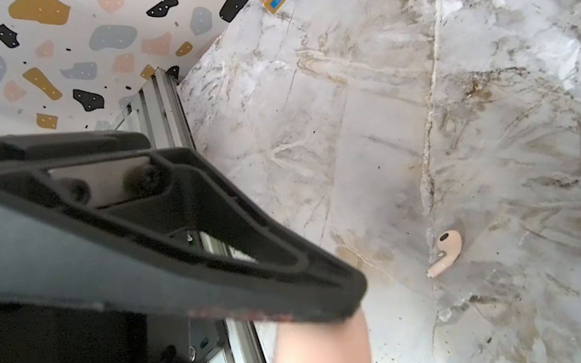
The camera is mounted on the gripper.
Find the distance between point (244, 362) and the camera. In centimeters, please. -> 33 centimeters
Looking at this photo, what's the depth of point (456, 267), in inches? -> 10 inches
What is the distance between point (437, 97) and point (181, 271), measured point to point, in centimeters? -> 27 centimeters
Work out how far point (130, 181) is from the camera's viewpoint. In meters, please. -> 0.12 meters
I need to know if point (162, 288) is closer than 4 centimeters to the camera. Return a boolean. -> False
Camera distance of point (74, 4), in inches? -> 21 inches
